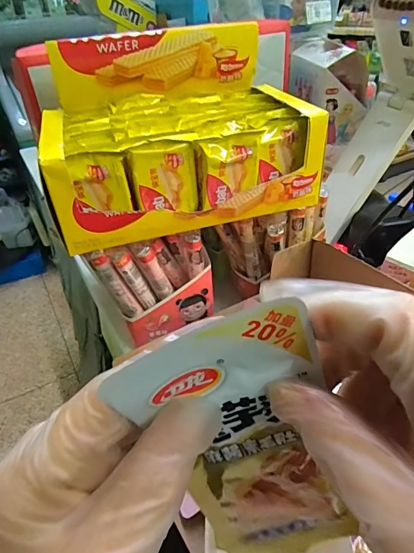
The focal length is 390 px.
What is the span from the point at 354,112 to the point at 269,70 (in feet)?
0.465

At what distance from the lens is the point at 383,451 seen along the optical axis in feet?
0.361

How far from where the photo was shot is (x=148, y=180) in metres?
0.351

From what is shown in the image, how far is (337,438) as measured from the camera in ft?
0.385

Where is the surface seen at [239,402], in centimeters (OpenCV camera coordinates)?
(1.2, 4.5, 14.1)

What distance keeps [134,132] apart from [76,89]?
0.106 m

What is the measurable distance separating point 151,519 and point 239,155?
30.1cm

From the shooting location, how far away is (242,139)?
0.351m

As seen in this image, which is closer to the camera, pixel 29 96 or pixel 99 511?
pixel 99 511

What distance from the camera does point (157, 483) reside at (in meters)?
0.128

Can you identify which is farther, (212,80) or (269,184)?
(212,80)

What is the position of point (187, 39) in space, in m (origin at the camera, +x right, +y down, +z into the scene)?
(-0.021, -0.253, 0.417)

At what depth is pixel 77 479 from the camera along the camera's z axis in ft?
0.410

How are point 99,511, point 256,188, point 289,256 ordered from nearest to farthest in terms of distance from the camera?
point 99,511 < point 256,188 < point 289,256

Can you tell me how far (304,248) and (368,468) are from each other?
1.169 ft

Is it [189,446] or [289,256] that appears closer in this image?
[189,446]

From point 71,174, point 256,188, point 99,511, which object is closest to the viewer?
point 99,511

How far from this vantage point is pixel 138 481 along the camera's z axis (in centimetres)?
12.9

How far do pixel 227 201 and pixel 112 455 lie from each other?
0.295 metres

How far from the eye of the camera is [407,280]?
390mm

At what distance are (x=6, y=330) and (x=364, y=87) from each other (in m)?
2.000

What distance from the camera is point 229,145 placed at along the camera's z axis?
0.352 metres

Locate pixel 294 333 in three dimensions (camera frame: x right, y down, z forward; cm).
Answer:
(2.8, 1.8, 12.7)
